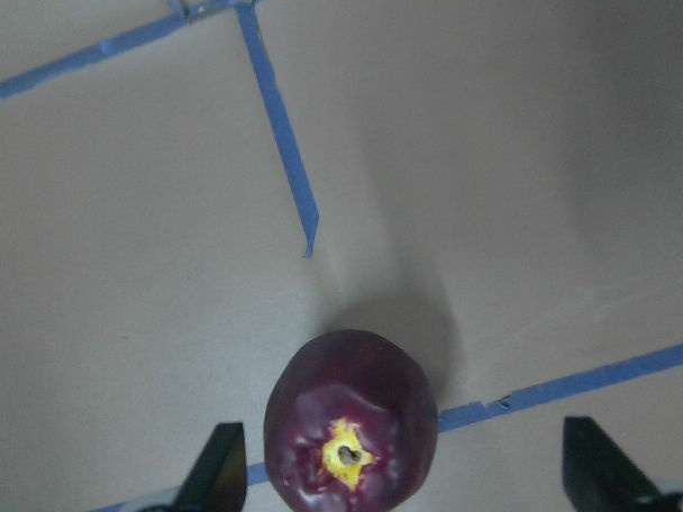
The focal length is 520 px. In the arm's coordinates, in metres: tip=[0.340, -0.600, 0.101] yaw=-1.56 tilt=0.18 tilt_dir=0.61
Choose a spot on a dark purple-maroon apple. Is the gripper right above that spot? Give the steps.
Dark purple-maroon apple: pixel (351, 417)
Going straight down, the gripper lands at: (405, 387)
Gap right in the picture ≈ -0.021 m
Gap up in the picture ≈ -0.009 m
Picture right, in the arm's axes = (cos(yaw), sin(yaw)) = (cos(-1.56), sin(-1.56)) = (0.011, -1.000)
Picture up, in the arm's axes = (-sin(yaw), cos(yaw)) = (1.000, 0.011)
Move = gap right * picture right + gap up * picture up = -0.021 * (0.011, -1.000) + (-0.009) * (1.000, 0.011) = (-0.009, 0.021) m
Target = tip + move = (0.340, -0.600) + (-0.009, 0.021) = (0.331, -0.579) m
Distance to move = sqrt((-0.009)^2 + 0.021^2) = 0.023 m
Lined up (within 0.02 m)? 0.023 >= 0.02, so no
